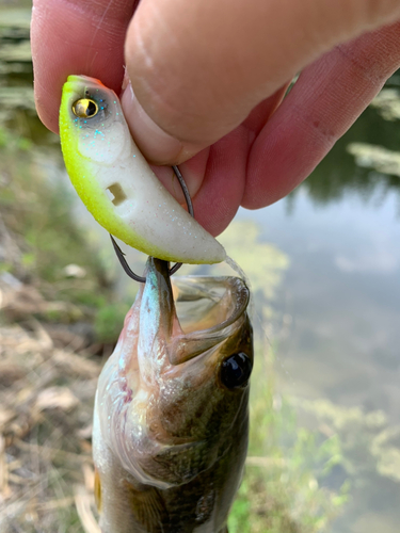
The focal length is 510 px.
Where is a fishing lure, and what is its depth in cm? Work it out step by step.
Position in the image: (124, 178)
Edge pixels: (64, 84), (198, 263)
Apparent span = √((198 − 64)² + (263 − 84)²) = 224 px
True span ≈ 5.0 cm
Distance from the camera = focal length × true span ÷ apparent span = 510 × 5.0 ÷ 224 = 11.4 cm
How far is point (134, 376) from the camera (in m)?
0.15
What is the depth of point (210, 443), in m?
0.14
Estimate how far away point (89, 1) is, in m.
0.13
